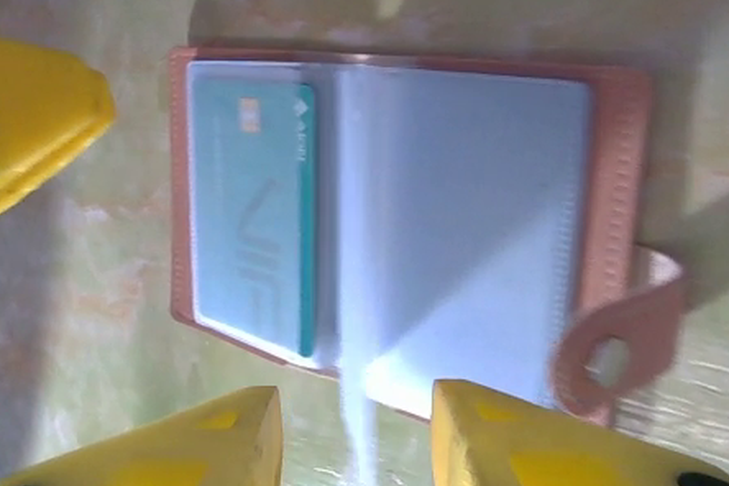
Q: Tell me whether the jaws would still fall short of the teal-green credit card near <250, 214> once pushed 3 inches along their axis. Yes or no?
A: Yes
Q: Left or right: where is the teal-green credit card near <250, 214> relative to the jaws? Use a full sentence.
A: To reach the teal-green credit card near <250, 214>, the hand has to go left.
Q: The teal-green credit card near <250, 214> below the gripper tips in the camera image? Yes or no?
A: No.
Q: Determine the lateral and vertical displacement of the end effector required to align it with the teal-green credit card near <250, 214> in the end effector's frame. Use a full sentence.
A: The in-plane displacement from the gripper axis to the teal-green credit card near <250, 214> amounts to 1.3 inches to the left and 1.2 inches down.
